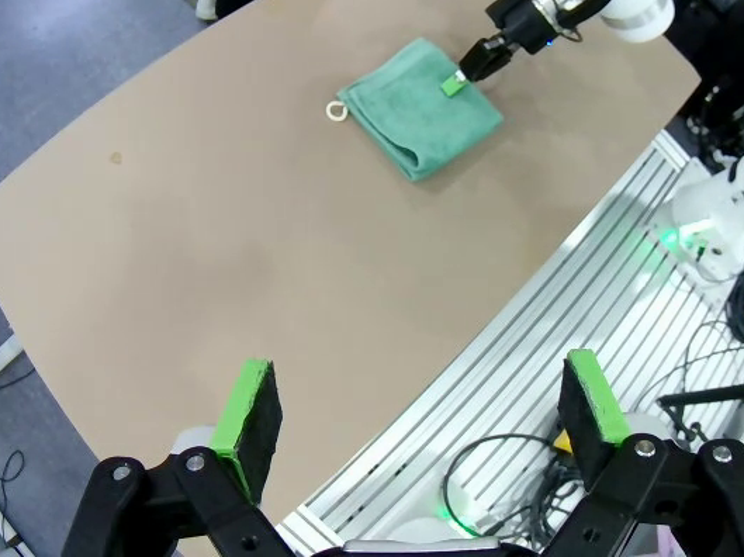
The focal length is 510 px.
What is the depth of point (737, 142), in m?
2.001
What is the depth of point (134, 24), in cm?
162.9
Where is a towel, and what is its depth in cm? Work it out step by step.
Pixel: (418, 111)
Edge pixels: (375, 69), (456, 156)
Apparent size = sqrt((456 - 375)^2 + (156 - 69)^2) = 119 px
True size ≈ 17.5 cm
Distance = focal length * true size / apparent size = 510 * 17.5 / 119 = 75.0 cm
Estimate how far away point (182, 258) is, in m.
0.591
